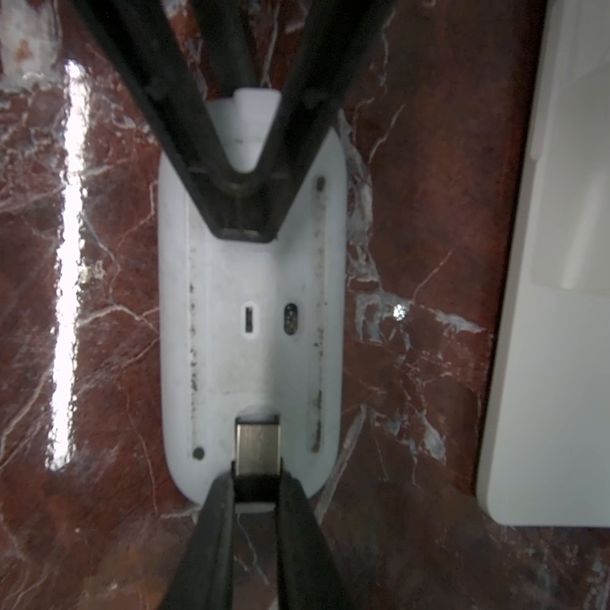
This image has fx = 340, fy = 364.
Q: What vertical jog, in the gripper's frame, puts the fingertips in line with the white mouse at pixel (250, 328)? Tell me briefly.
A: The gripper should go 4.0 cm up.
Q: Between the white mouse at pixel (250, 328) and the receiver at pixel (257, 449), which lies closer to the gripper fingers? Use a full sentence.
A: Among the white mouse at pixel (250, 328) and the receiver at pixel (257, 449), the end effector's fingertips are closer to the receiver.
